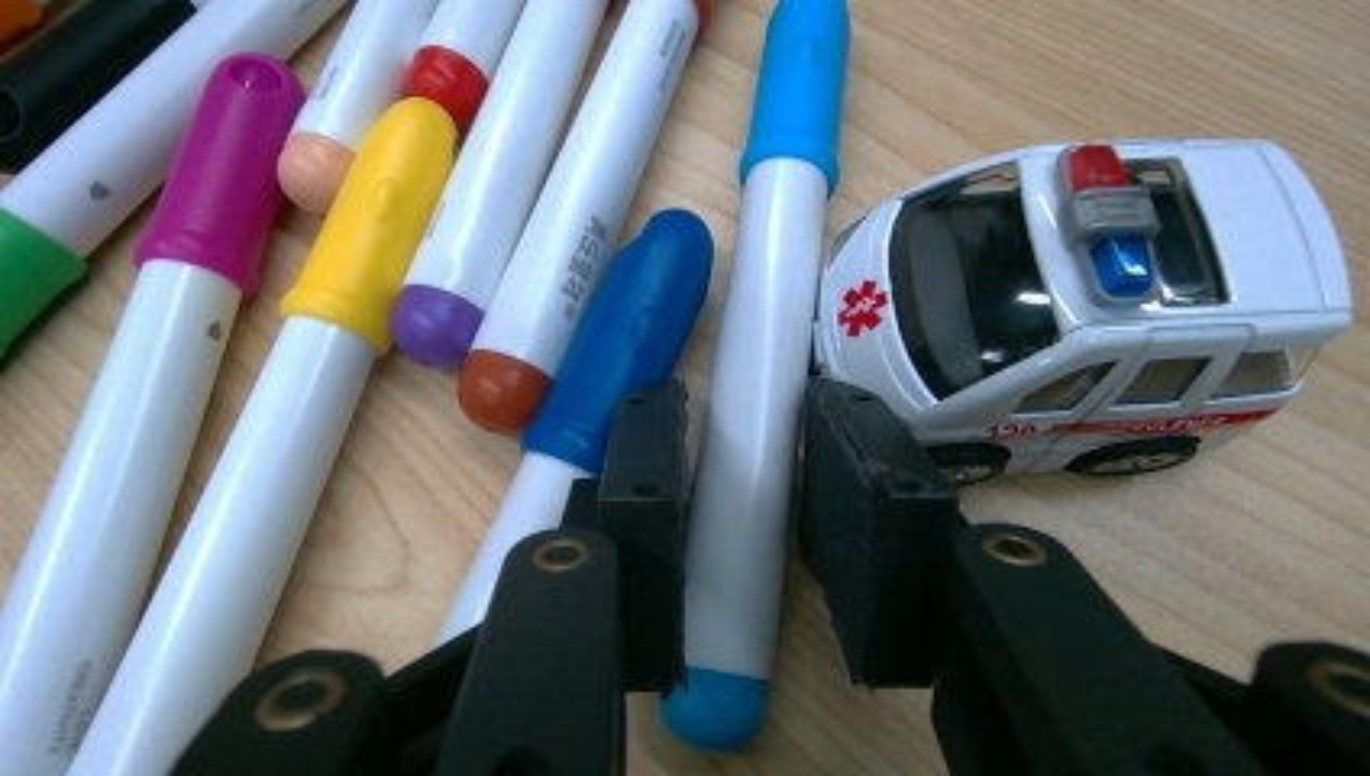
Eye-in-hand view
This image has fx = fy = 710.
Question: is the ambulance thinner than 3 cm across
Format: JSON
Answer: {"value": false}

